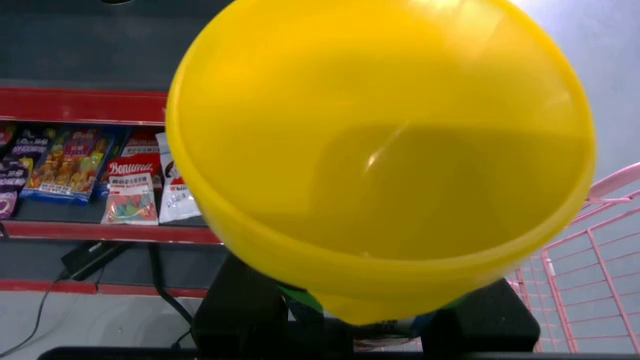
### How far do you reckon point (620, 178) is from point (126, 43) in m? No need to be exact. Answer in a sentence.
From point (620, 178) to point (126, 43) it is 0.70 m.

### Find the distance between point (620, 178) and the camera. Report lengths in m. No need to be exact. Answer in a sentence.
The camera's distance to point (620, 178) comes out to 0.47 m.

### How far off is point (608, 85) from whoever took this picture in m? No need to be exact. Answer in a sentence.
The range from the camera to point (608, 85) is 1.69 m.

